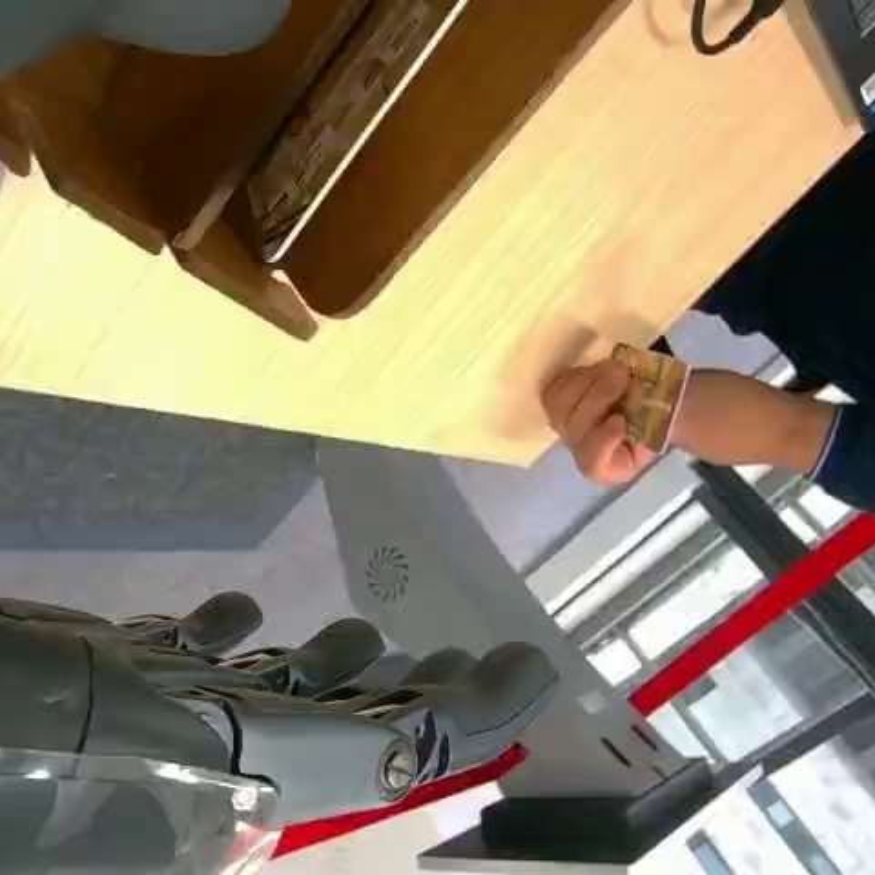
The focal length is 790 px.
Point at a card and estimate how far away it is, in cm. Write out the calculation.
Position in the image: (653, 392)
Endpoints: (631, 442), (652, 351)
Apparent size = sqrt((652 - 631)^2 + (442 - 351)^2) = 93 px
Actual size ≈ 6.1 cm
Depth = focal length * actual size / apparent size = 790 * 6.1 / 93 = 51.8 cm
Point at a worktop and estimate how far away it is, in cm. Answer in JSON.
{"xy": [513, 276], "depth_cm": 41.8}
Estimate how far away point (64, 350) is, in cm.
30.7
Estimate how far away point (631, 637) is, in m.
3.86
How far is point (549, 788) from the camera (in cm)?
109.4
